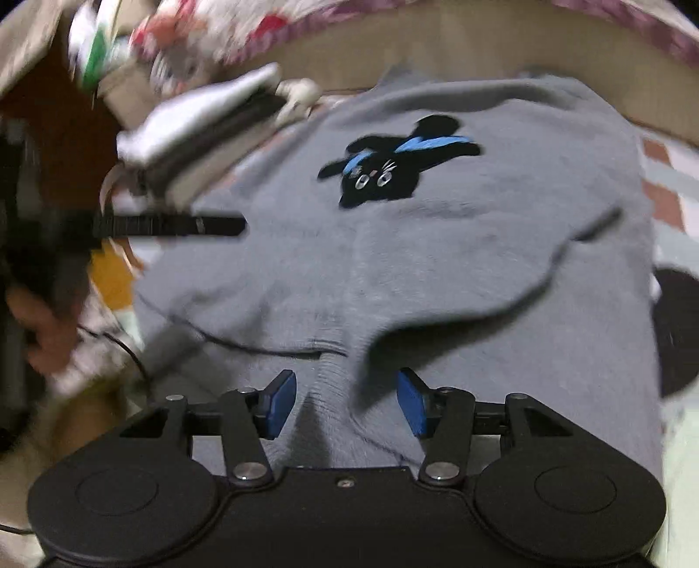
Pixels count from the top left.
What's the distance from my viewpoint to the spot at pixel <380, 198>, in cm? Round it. 32 centimeters
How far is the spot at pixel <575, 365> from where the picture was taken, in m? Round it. 0.16 meters
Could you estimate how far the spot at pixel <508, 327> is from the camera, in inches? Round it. 7 inches
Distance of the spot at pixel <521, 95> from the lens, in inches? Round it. 12 inches
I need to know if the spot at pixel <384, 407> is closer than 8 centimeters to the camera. Nope
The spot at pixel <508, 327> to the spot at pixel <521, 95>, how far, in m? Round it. 0.35 meters
